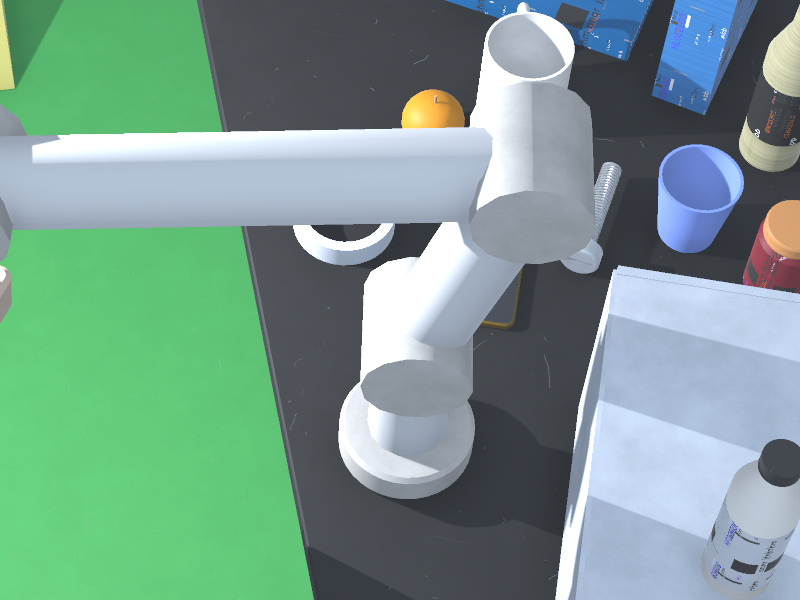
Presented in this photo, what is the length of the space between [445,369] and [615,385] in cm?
13.3

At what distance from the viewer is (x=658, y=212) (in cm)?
194.0

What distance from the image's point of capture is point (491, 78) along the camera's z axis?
1966mm

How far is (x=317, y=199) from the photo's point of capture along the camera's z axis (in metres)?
1.47

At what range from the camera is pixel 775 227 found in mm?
1852

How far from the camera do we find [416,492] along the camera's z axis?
1.78 meters

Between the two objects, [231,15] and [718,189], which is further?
[231,15]

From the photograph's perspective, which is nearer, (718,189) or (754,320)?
(754,320)

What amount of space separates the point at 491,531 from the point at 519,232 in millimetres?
395

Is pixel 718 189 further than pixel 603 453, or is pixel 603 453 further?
pixel 718 189

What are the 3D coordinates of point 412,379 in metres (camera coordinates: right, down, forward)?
(0.010, 0.063, 1.642)

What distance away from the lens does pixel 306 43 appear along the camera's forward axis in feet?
6.79

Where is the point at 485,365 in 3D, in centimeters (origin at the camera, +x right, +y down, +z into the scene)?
(7.7, 5.9, 187.2)

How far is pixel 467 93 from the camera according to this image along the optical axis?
2045mm

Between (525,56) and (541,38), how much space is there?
34 millimetres

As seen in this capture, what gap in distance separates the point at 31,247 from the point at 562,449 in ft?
4.08

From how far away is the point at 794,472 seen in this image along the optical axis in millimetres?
1388
